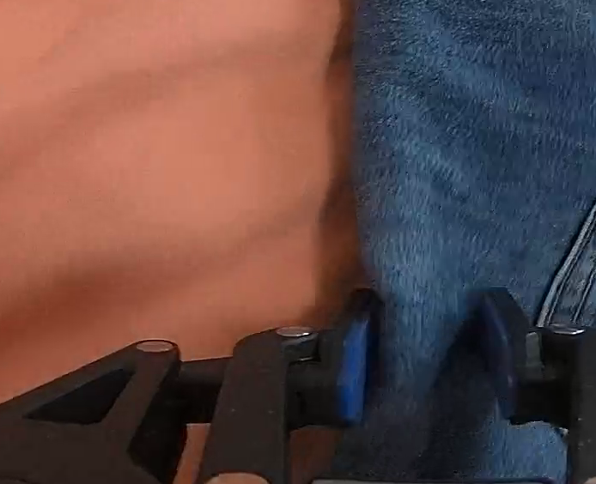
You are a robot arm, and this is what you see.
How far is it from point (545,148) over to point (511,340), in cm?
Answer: My estimate is 6.5 centimetres.
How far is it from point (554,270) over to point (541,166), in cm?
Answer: My estimate is 2.7 centimetres.
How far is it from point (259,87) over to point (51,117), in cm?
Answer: My estimate is 5.3 centimetres.
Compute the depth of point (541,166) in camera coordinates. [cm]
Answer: Estimated at 15.4 centimetres.
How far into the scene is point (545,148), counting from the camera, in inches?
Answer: The camera is 6.1 inches from point (545,148).
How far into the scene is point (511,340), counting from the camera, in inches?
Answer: Estimated at 4.4 inches.
